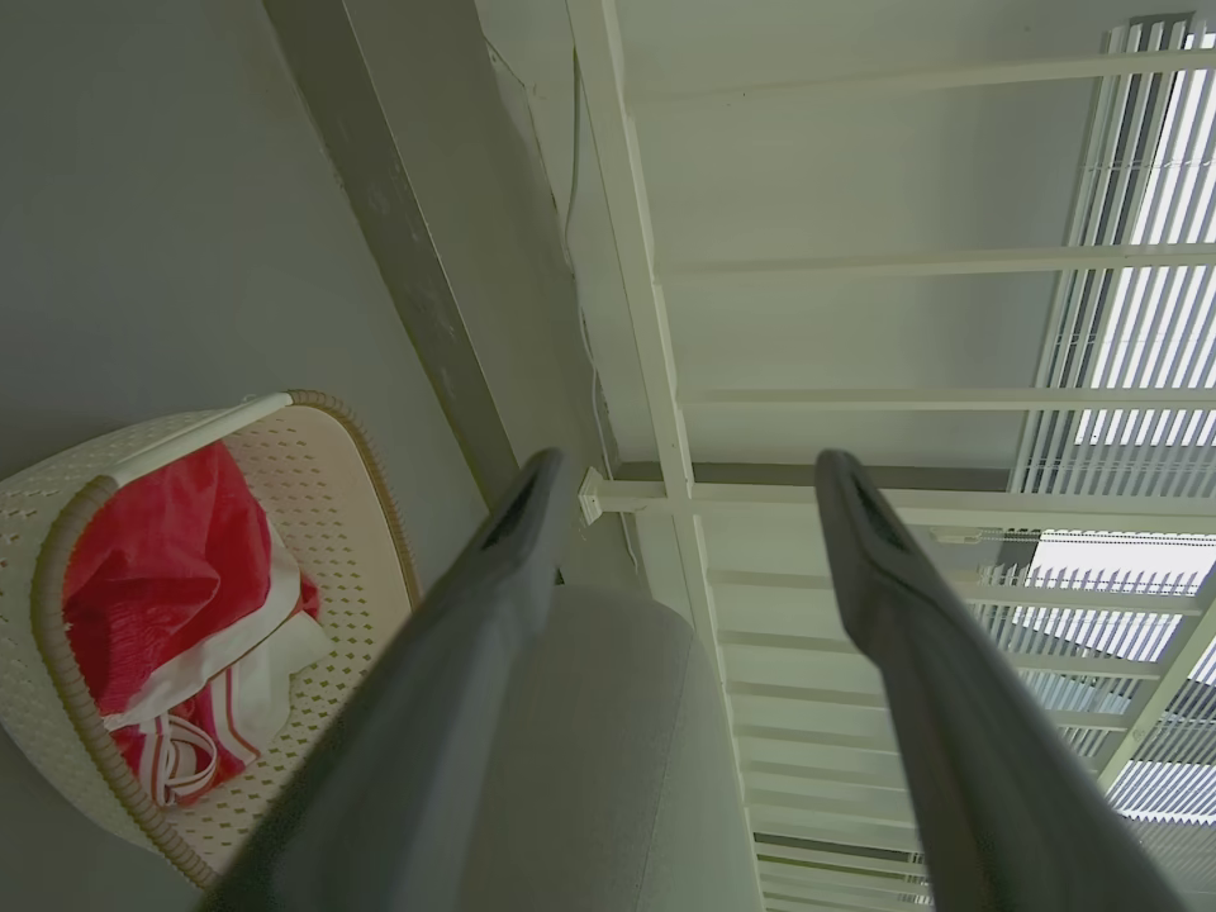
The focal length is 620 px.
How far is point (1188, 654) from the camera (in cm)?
101.0
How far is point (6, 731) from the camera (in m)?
0.339
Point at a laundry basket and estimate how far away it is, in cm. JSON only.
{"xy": [291, 432], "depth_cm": 42.9}
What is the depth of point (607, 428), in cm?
114.5
